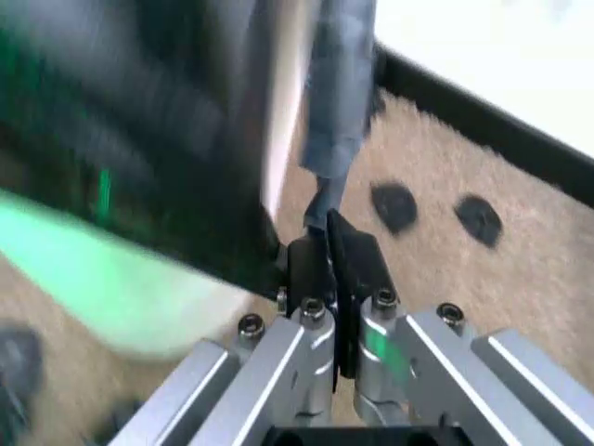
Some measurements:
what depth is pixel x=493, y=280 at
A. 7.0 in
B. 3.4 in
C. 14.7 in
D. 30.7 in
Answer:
C.
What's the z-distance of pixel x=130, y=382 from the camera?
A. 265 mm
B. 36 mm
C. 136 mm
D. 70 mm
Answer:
A.
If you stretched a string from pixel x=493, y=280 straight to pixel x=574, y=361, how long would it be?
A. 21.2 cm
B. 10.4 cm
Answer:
B.
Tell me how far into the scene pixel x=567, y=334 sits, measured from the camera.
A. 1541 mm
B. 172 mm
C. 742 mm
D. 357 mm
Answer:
D.
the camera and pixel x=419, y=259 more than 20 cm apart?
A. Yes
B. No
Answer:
A.
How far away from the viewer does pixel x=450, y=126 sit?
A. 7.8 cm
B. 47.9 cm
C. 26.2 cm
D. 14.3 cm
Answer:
B.
